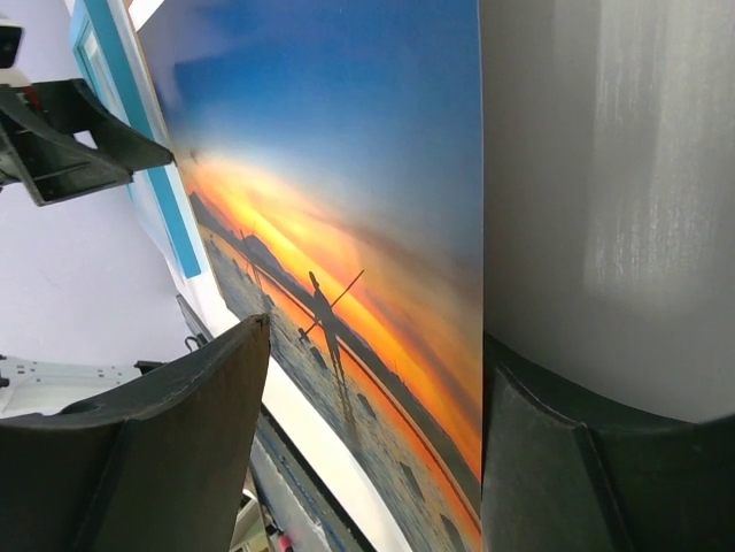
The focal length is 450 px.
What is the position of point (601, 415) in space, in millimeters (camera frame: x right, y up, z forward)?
(38, -23, 73)

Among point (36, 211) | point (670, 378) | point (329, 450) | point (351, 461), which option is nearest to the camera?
point (670, 378)

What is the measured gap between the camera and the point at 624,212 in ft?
0.289

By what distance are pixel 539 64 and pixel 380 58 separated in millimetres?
49

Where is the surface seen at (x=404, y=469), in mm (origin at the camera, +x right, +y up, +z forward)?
(17, -94, 217)

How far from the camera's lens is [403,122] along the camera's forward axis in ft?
0.415

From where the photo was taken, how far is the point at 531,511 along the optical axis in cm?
8.1

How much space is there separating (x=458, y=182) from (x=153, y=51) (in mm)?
356

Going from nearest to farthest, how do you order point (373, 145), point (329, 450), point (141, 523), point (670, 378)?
1. point (141, 523)
2. point (670, 378)
3. point (373, 145)
4. point (329, 450)

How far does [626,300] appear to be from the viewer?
95 millimetres

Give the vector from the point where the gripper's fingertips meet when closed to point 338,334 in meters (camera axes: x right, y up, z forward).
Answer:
(-0.013, -0.012, 0.079)

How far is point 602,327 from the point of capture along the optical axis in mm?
102

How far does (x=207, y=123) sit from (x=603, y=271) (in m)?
0.279

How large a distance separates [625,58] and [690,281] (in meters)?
0.042

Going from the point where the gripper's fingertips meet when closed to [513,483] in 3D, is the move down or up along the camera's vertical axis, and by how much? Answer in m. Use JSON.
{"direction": "down", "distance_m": 0.024}

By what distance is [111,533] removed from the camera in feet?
0.213

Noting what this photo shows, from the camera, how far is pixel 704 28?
67 millimetres

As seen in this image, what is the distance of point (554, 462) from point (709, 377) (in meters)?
0.042

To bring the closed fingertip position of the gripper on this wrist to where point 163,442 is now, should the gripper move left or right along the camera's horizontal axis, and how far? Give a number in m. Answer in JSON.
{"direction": "left", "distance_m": 0.032}

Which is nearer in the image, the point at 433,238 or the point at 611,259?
the point at 611,259

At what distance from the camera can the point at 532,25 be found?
0.089m

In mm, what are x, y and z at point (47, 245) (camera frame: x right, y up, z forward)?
(-645, 61, 893)

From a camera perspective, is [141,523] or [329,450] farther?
[329,450]

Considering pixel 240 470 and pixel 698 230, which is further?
pixel 240 470

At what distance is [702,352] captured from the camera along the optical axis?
0.087 metres

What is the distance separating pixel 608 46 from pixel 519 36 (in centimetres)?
2.0

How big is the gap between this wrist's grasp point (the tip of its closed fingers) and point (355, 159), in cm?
5.9
